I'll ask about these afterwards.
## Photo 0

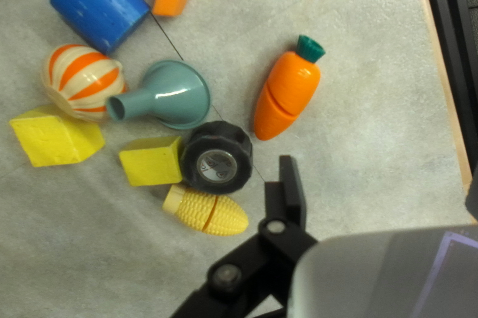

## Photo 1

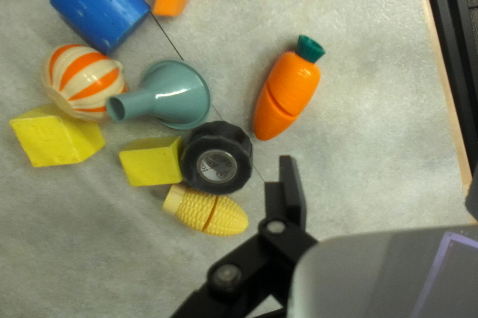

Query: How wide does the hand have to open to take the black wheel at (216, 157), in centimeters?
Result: Probably around 5.3 cm.
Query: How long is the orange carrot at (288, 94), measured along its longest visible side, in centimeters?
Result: Around 8.0 cm long.
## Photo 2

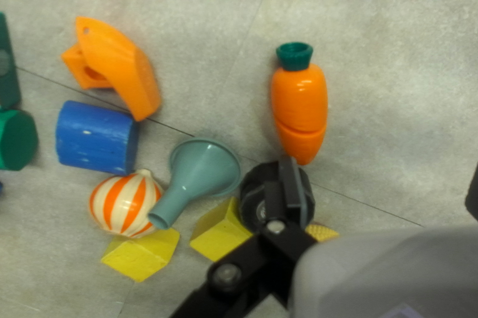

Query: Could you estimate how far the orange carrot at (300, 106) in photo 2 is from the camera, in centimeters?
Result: Looks like 18.3 cm.
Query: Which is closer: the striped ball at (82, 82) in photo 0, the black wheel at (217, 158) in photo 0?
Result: The striped ball is nearer the lens.
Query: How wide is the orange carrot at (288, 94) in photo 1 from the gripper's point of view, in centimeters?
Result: Just about 3.4 cm.
